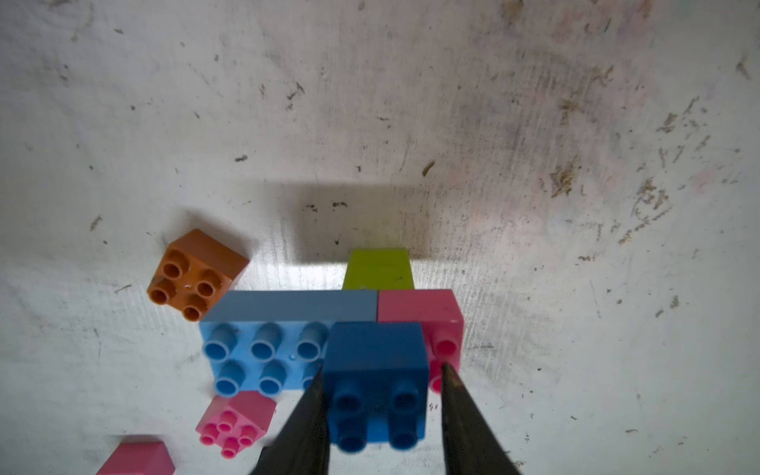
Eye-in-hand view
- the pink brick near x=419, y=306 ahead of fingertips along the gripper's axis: 14 millimetres
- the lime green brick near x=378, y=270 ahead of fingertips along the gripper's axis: 46 millimetres
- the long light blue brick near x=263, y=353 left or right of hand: Left
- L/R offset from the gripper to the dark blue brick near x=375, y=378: 4 millimetres left
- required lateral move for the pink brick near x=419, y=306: Right
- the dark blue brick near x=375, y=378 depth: 77 millimetres
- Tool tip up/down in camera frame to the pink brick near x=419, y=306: Up
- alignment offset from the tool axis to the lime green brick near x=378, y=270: 5 millimetres left / 14 millimetres up
